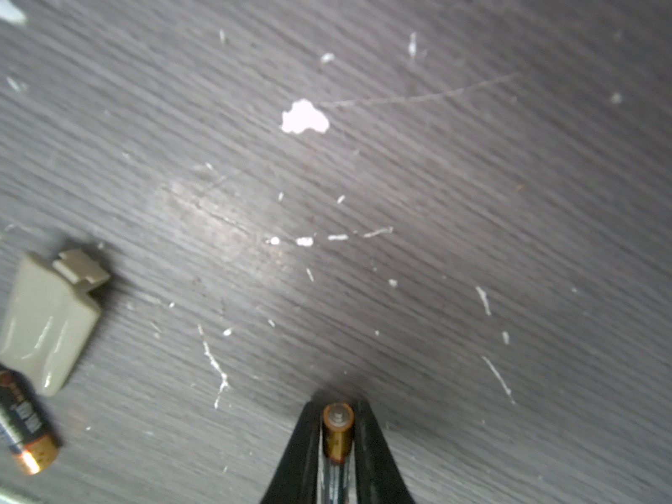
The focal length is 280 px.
Question: Report the point-to-point distance between pixel <573, 132> and the batteries at <337, 436>. Use cm. Use a full sentence.
Answer: The distance separating pixel <573, 132> and the batteries at <337, 436> is roughly 9.7 cm.

Question: What's the distance to pixel <634, 206> from the camera position? Use cm. Use a full sentence.
Answer: Measured from the camera, pixel <634, 206> is 6.7 cm away.

Question: What's the camera's distance to the batteries at <337, 436>? Use cm. Use a full sentence.
Answer: The camera is separated from the batteries at <337, 436> by 8.5 cm.

Question: Does the camera see pixel <144, 301> from a shorter distance than pixel <573, 132>?
Answer: No

Question: Tell which is farther away: pixel <111, 481> or pixel <310, 339>. Use a full sentence.
Answer: Of pixel <111, 481> and pixel <310, 339>, the one sitting further away is pixel <111, 481>.

Question: Need depth of pixel <30, 91> from the camera. Use cm. Use a full sentence.
Answer: The range from the camera to pixel <30, 91> is 7.1 cm.

Question: How much distance separates the camera from pixel <179, 205>? Use cm. Use a full sentence.
Answer: The camera is separated from pixel <179, 205> by 7.7 cm.

Question: dist pixel <179, 205> to pixel <30, 91>? Use cm. Use a full sentence.
Answer: A straight line from pixel <179, 205> to pixel <30, 91> would be 4.3 cm long.

